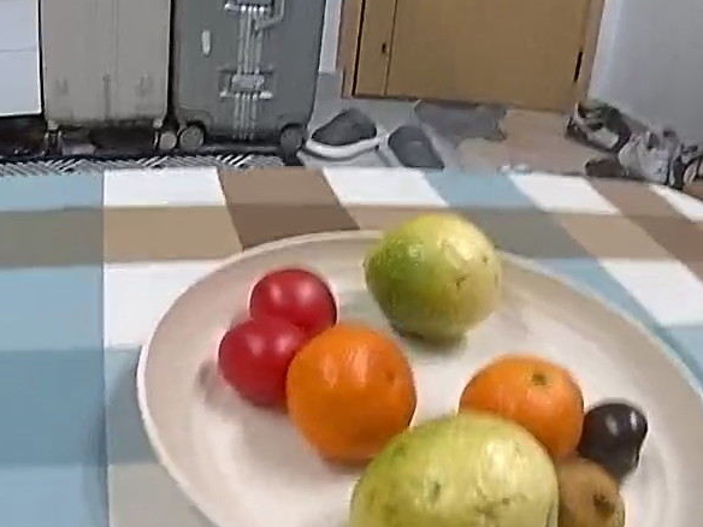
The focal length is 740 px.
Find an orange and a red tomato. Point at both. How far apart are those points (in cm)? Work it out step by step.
Orange: at (347, 388), depth: about 24.5 cm
Red tomato: at (253, 355), depth: about 27.5 cm
Difference across the image: about 3.3 cm
Depth difference = 27.5 - 24.5 = 3.0 cm
Distance = sqrt(difference across the image^2 + depth difference^2) = sqrt(3.3^2 + 3.0^2) = 4.5 cm
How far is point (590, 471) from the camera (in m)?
0.221
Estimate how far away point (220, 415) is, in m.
0.280
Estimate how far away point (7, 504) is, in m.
0.243
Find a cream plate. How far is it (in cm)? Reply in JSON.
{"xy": [240, 463], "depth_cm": 26.1}
